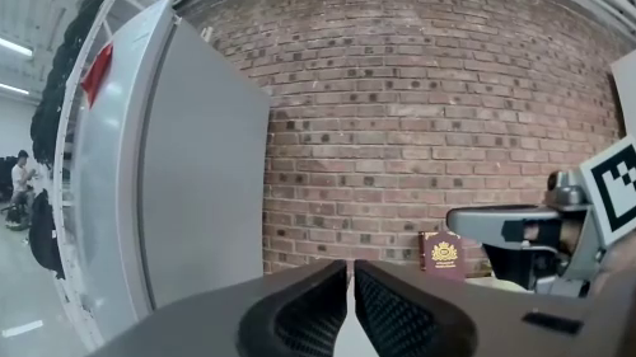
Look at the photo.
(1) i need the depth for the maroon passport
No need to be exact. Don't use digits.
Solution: six hundred seventeen millimetres
